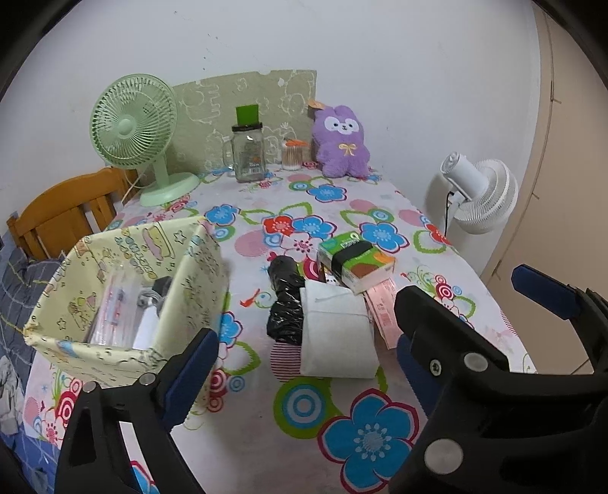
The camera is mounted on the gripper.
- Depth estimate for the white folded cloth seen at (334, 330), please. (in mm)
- 188 millimetres
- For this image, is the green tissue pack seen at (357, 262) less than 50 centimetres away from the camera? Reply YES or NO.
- YES
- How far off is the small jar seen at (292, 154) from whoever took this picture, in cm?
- 55.2 centimetres
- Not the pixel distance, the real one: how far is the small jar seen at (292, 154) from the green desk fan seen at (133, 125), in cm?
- 39.4 centimetres
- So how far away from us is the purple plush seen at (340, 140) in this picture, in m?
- 0.504 metres
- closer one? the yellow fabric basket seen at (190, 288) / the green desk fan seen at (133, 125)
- The yellow fabric basket
